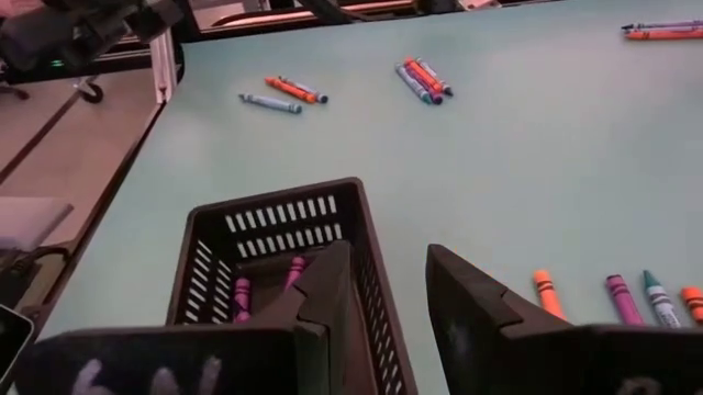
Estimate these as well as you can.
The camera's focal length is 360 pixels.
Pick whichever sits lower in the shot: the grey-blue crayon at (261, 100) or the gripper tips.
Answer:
The gripper tips.
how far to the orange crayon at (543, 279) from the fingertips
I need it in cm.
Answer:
15.8cm.
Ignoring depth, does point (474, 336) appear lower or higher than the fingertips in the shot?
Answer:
Lower.
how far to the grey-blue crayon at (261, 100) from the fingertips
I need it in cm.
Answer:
34.0cm.
